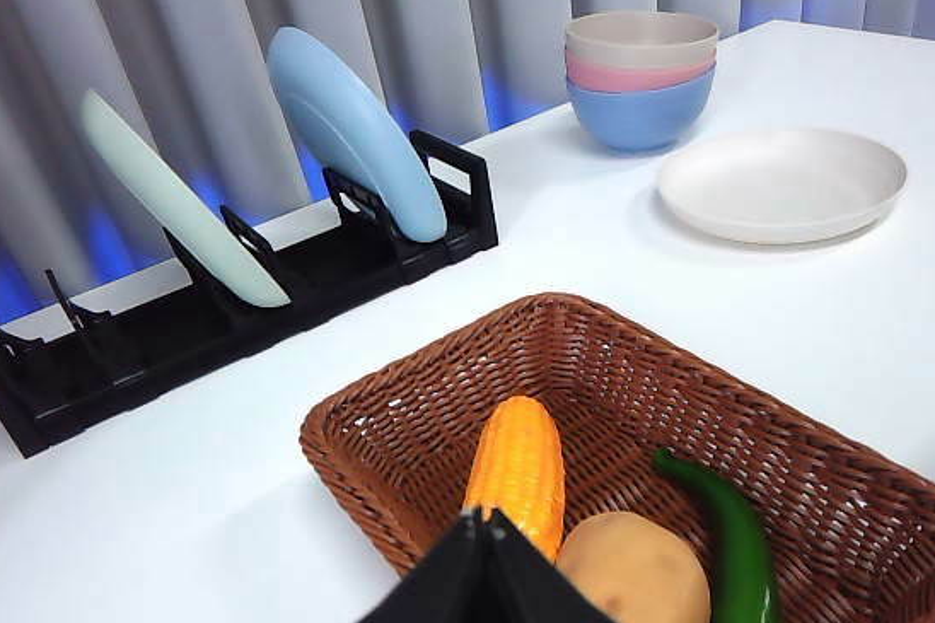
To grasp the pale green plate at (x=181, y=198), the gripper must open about 0.03 meters.
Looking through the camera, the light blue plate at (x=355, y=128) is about 0.56 meters away.
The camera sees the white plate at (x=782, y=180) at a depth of 0.70 meters.
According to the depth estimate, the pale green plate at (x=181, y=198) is 0.50 meters from the camera.
